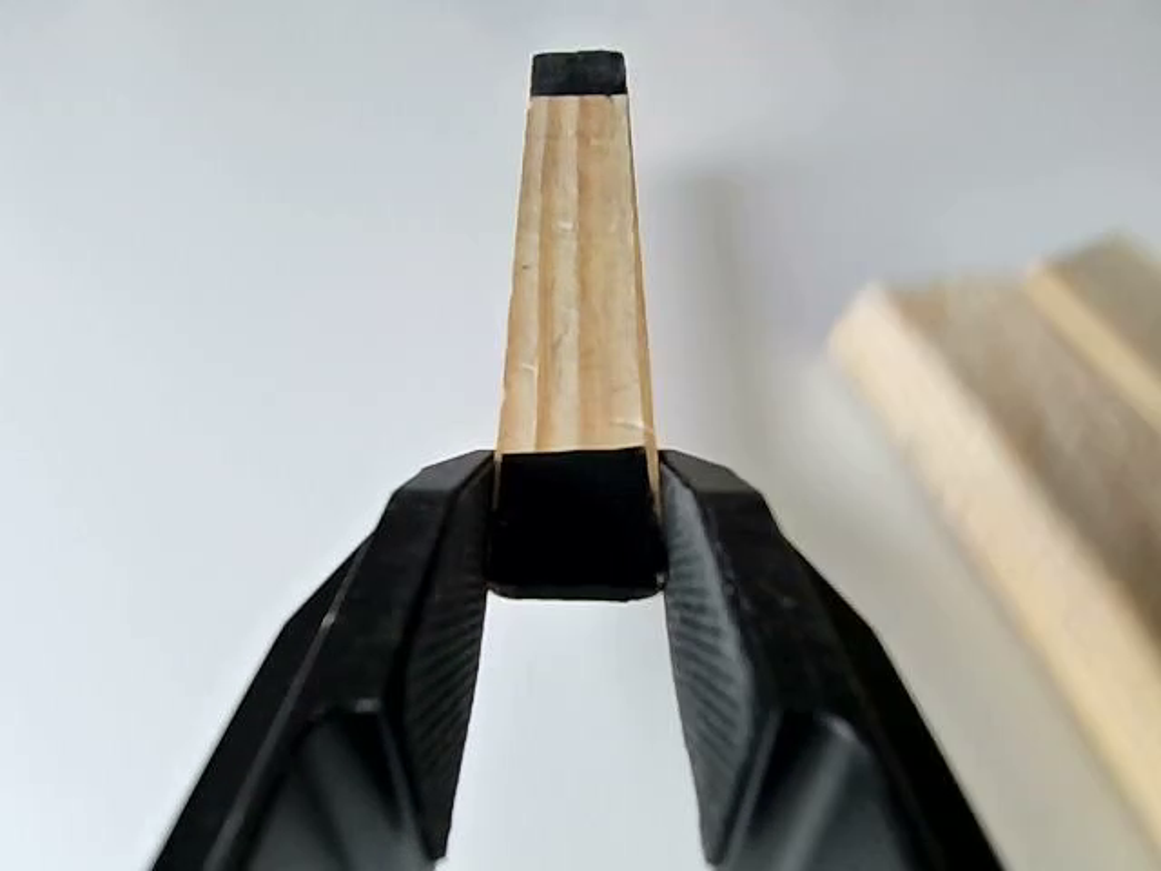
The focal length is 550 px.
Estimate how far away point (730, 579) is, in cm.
6.1
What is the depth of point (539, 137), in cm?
14.0
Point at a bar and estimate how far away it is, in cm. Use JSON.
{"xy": [577, 273], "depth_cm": 11.8}
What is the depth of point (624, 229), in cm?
12.4
